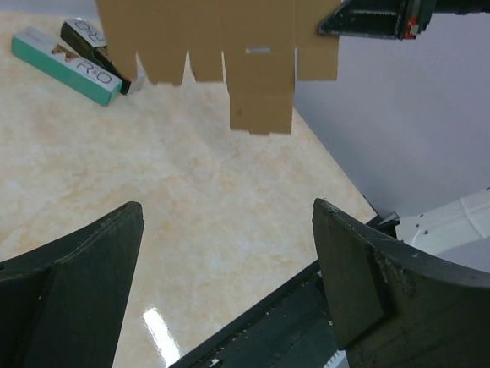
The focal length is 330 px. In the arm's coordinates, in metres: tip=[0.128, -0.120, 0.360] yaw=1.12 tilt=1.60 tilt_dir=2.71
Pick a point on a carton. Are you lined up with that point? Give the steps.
Carton: at (237, 16)
Where the gripper would land, going straight down: (95, 361)
Offset right in the image: about 0.028 m
Offset up in the image: about 0.285 m
Image right, in the arm's axes = (cos(yaw), sin(yaw)) = (cos(1.12), sin(1.12)) = (0.436, 0.900)
Image up, in the arm's axes = (-sin(yaw), cos(yaw)) = (-0.900, 0.436)
Move = offset right * image right + offset up * image up = 0.028 * (0.436, 0.900) + 0.285 * (-0.900, 0.436) = (-0.244, 0.149) m
New position = tip + move = (0.128, -0.120) + (-0.244, 0.149) = (-0.116, 0.029) m
Distance to move = sqrt((-0.244)^2 + 0.149^2) = 0.286 m
Lined up (within 0.02 m)? 0.286 >= 0.02, so no
